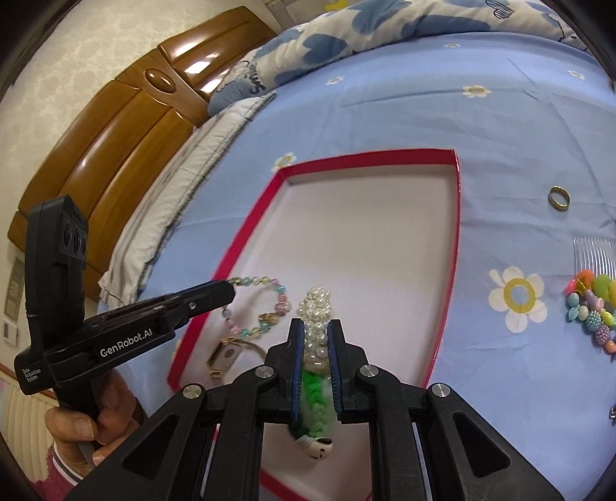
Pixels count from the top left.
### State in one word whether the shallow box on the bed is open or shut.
Open

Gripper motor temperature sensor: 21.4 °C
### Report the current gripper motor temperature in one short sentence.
The gripper motor temperature is 21.4 °C.

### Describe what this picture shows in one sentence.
A black gripper is over a shallow white box with a red rim holding a few pieces of jewelry, on a bed with a blue floral sheet, while a hand holds another black device at the left.

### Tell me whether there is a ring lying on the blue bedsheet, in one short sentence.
Yes, a gold-coloured ring is lying on the blue sheet.

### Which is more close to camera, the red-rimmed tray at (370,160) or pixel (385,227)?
pixel (385,227)

